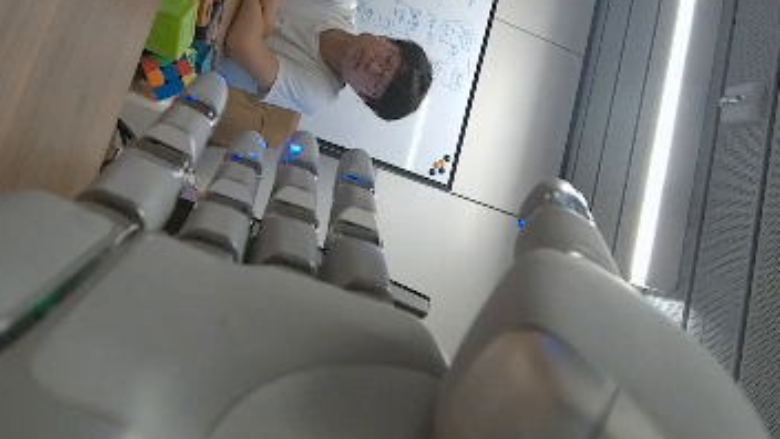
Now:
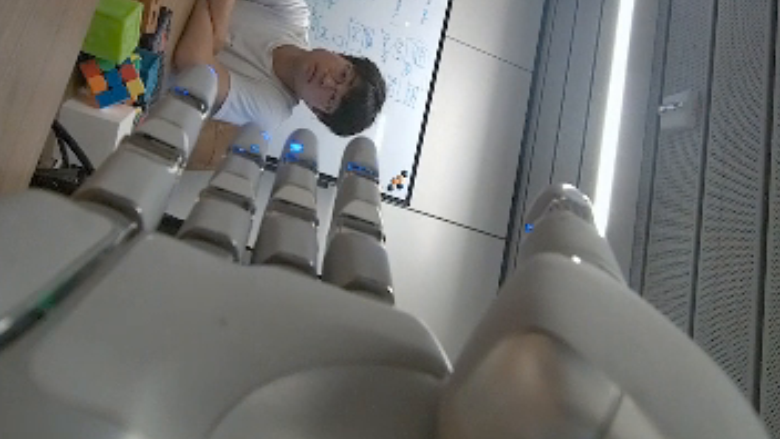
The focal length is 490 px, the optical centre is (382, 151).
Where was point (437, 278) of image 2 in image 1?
[479, 264]
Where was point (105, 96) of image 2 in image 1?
[162, 89]
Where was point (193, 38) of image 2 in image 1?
[244, 24]
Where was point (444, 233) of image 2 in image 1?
[485, 219]
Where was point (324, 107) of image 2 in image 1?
[370, 92]
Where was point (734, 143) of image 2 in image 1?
out of view
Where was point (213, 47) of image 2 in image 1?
[263, 32]
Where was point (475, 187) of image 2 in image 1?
[519, 172]
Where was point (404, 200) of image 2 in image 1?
[446, 185]
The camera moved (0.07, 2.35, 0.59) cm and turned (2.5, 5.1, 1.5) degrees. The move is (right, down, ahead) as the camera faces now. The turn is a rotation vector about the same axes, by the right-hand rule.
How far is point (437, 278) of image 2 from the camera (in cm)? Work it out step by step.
In image 1: (479, 264)
Lens distortion: small, but non-square pixels can throw off triangulation
Depth by eye ≈ 235.6 cm
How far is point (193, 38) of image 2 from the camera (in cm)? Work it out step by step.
In image 1: (244, 24)
Lens distortion: small, but non-square pixels can throw off triangulation
Depth by eye ≈ 115.7 cm
